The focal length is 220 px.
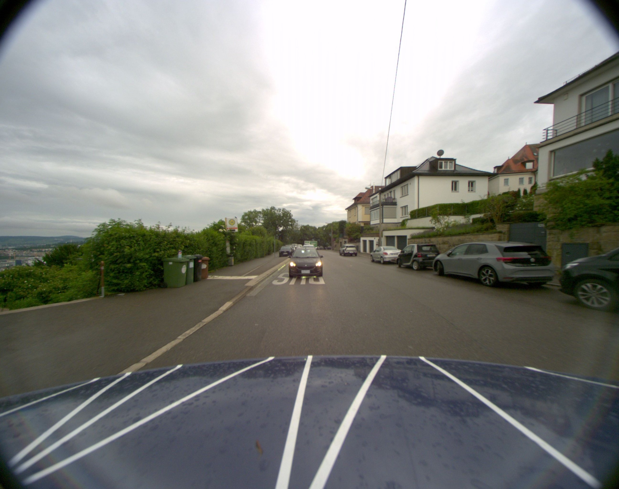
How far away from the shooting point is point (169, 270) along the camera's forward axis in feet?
23.3

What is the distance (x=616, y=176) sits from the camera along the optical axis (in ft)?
28.3

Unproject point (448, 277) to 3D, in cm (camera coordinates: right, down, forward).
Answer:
(623, 140, 981)

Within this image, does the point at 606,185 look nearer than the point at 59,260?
Yes

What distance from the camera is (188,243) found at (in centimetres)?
904

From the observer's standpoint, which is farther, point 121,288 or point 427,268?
point 427,268

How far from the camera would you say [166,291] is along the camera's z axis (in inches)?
281

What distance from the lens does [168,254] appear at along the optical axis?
7.50 metres

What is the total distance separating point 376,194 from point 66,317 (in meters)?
44.3

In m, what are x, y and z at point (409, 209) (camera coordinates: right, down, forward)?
(14.60, -5.61, 32.17)

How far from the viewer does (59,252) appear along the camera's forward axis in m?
34.2

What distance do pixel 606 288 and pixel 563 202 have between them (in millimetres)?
6717

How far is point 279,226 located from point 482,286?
61.1m

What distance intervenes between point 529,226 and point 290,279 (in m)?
11.9

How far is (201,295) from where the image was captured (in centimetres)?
689

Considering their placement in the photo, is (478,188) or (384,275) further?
(478,188)

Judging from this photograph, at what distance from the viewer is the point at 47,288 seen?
19.7m

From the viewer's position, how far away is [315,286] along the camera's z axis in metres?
8.49

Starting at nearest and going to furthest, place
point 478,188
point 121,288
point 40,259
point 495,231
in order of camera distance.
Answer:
point 121,288, point 495,231, point 478,188, point 40,259

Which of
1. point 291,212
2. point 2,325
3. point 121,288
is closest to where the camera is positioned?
point 2,325

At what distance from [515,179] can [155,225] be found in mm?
64173

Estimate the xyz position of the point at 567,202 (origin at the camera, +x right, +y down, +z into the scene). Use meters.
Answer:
(10.51, -1.82, 8.91)

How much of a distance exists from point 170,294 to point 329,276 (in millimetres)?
6936
